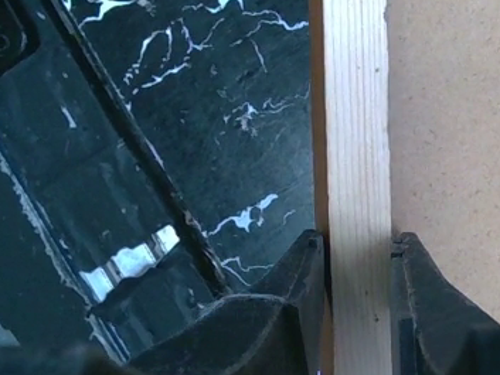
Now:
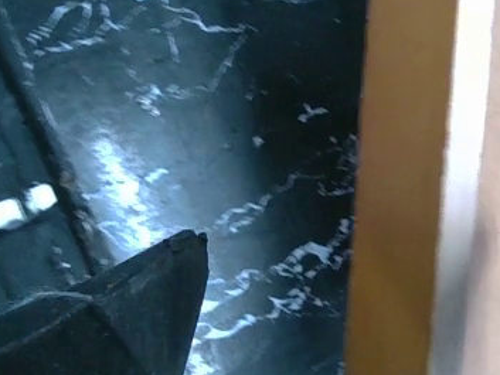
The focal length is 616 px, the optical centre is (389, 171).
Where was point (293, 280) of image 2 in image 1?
hidden
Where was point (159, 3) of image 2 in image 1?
[237, 10]
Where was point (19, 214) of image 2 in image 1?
[150, 258]
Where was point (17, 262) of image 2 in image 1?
[158, 307]
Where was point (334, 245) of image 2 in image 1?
hidden
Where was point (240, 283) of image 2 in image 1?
hidden
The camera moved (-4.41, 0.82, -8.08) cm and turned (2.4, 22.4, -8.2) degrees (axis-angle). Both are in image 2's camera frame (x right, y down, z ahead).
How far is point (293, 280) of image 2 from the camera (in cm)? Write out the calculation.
In image 1: hidden, so can't triangulate
Depth by eye ≈ 36.1 cm
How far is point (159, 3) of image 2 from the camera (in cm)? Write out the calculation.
In image 1: (237, 10)
Lens distortion: small
With the camera's turn undone = (237, 10) rotated by (-2.4, -22.4, 8.2) degrees = (-28, -33)
Parallax in x = -28 - 159 = -187 px
Pixels from centre = -28 - 389 = -417 px
Depth = (focal length * move right - pixels from centre * move ahead) / parallax = (616 * (-4.41) - (-417) * (-8.08)) / (-187) = (-2716.56 - 3369.36) / (-187) = -6085.92 / (-187) = 32.5 cm
